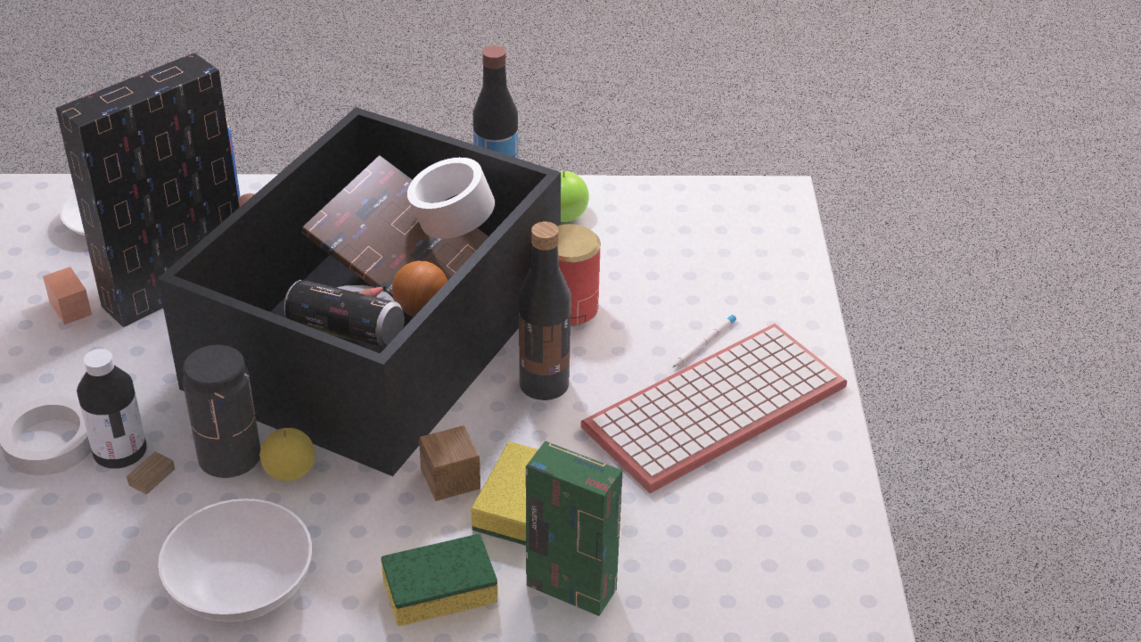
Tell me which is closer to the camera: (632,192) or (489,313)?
(489,313)

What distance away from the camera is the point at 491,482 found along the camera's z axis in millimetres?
1739

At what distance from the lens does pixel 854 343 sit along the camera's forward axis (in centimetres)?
306.5

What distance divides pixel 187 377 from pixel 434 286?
1.023ft

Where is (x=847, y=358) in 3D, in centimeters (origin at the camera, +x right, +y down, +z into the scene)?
(34.0, 4.5, 195.5)

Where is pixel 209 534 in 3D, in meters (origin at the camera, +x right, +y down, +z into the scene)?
(-0.383, 0.227, 1.694)

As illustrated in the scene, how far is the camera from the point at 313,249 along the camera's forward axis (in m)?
2.05

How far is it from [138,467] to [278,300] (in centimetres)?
32.1

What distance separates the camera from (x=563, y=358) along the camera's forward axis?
1.86 metres

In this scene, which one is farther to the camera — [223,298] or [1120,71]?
[1120,71]

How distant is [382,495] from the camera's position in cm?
176.9

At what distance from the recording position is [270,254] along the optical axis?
195.8 centimetres

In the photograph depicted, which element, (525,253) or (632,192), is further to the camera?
(632,192)

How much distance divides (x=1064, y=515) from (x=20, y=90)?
8.179 feet

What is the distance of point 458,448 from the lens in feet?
5.75

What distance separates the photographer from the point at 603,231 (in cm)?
214.2

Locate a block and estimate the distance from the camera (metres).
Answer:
(449, 463), 1.735 metres

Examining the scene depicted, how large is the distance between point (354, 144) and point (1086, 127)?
2.17 metres
